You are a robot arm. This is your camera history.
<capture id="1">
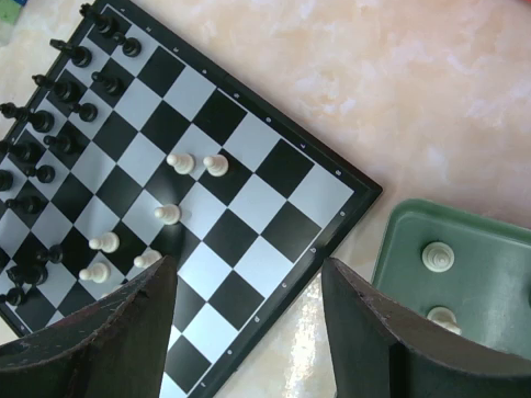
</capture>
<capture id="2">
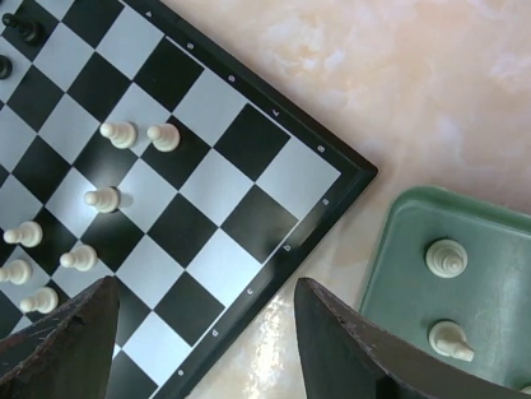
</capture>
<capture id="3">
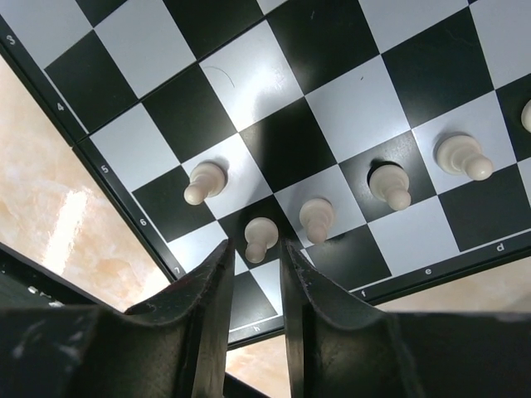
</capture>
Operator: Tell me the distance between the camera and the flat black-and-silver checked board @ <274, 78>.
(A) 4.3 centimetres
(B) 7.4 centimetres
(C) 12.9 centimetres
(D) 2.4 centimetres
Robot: (C)
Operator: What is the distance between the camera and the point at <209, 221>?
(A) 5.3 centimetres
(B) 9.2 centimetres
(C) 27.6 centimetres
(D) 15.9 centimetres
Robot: (D)
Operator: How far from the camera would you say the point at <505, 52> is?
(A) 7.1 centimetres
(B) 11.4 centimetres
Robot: (B)
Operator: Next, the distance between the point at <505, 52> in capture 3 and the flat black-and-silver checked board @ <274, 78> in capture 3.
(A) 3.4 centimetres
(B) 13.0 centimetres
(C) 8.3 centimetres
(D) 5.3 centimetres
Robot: (C)
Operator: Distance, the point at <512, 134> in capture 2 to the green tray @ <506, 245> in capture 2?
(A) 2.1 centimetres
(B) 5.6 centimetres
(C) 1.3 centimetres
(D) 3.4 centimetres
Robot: (B)
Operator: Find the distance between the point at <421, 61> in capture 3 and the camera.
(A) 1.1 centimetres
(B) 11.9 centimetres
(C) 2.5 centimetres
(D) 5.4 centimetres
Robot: (B)
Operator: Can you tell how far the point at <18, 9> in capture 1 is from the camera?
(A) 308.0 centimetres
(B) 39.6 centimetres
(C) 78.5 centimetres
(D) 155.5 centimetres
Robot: (B)
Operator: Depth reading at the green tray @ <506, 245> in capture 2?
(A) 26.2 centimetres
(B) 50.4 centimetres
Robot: (A)
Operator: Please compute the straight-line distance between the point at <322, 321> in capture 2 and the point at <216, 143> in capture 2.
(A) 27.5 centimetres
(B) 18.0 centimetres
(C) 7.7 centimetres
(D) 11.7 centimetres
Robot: (B)
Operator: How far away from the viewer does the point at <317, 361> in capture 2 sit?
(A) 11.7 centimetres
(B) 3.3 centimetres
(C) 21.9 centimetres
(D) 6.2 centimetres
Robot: (A)
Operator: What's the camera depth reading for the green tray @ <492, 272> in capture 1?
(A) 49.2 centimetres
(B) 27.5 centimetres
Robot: (B)
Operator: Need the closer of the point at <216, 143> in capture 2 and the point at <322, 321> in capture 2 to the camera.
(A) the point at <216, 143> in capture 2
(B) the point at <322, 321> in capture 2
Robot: (B)
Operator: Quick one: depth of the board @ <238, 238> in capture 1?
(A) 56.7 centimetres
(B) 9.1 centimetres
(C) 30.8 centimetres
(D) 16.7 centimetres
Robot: (C)
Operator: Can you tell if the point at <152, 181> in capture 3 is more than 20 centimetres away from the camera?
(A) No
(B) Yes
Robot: (A)
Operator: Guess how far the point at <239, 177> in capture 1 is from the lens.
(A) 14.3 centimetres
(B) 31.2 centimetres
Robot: (B)
